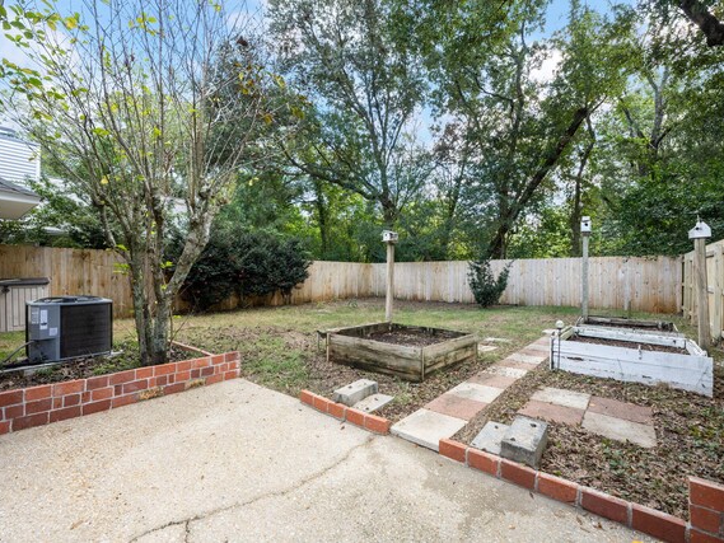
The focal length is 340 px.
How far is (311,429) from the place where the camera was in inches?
97.1

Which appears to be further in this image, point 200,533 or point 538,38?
point 538,38

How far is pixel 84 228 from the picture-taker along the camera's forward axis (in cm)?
767

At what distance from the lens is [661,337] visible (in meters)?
3.82

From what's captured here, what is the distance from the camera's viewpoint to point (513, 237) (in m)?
14.1

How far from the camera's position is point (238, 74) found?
129 inches

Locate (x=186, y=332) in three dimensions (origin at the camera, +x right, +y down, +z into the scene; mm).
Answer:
(-2954, 1034, 5948)

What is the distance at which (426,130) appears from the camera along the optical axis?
12.6 meters

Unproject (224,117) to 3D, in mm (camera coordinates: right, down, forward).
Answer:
(-1406, -1591, 3604)

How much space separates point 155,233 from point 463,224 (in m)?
9.29

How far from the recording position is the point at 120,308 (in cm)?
760

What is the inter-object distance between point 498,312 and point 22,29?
30.0ft

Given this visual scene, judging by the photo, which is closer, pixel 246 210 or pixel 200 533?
pixel 200 533

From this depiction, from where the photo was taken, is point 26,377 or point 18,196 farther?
point 18,196

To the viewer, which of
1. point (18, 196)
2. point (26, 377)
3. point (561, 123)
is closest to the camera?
point (26, 377)

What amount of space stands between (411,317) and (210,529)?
668 cm

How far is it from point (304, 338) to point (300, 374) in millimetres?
1784

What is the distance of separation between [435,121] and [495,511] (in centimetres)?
1273

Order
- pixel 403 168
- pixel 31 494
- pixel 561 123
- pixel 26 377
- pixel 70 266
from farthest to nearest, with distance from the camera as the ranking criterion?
pixel 403 168 → pixel 561 123 → pixel 70 266 → pixel 26 377 → pixel 31 494

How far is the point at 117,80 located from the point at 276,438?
3.30 metres

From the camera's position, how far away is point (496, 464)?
1.90 m

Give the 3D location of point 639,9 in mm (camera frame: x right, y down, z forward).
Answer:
(5423, -5111, 6396)

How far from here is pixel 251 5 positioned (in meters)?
3.31
